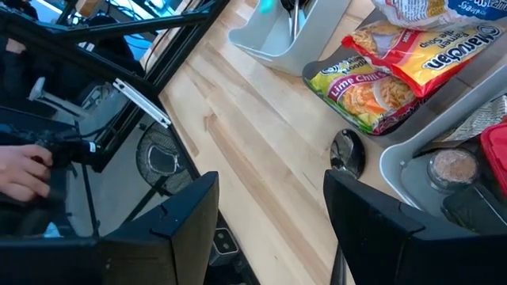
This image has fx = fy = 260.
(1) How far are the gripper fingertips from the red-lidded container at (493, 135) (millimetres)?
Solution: About 205 millimetres from the red-lidded container at (493, 135).
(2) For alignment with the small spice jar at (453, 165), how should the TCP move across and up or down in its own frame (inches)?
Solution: Go 6.7 inches right and 1.8 inches down.
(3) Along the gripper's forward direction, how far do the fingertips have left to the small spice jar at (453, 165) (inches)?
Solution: Estimated 4.3 inches.
